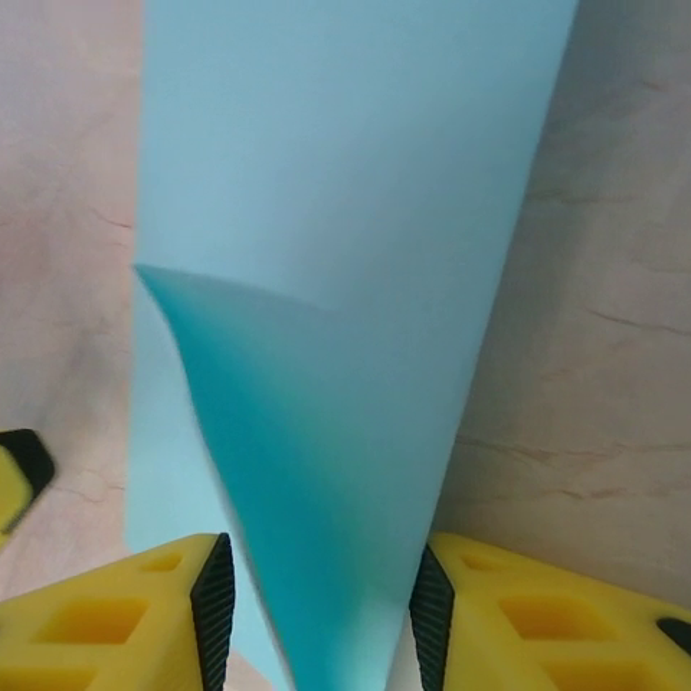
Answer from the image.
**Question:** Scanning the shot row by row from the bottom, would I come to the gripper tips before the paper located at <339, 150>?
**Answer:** Yes.

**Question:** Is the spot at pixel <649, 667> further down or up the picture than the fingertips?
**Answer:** The spot at pixel <649, 667> is further down in the picture.

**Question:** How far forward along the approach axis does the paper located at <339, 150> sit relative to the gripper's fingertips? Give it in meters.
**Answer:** Looks like 0.027m.

